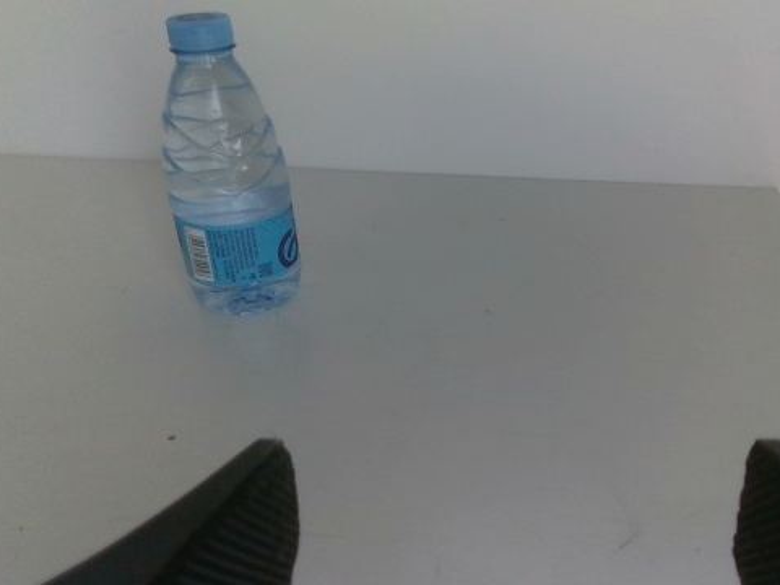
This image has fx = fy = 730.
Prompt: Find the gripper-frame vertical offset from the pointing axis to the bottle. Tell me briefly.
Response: Jog 0.8 centimetres up.

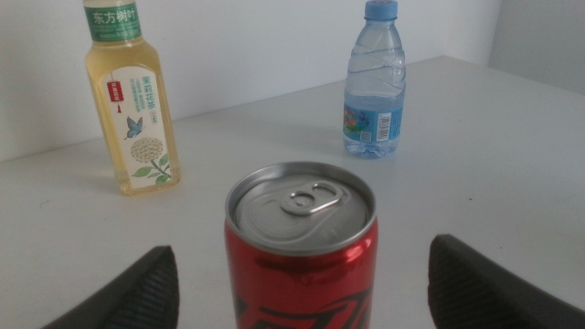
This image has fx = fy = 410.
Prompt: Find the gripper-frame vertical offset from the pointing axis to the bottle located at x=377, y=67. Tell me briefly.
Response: Jog 0.9 centimetres up.

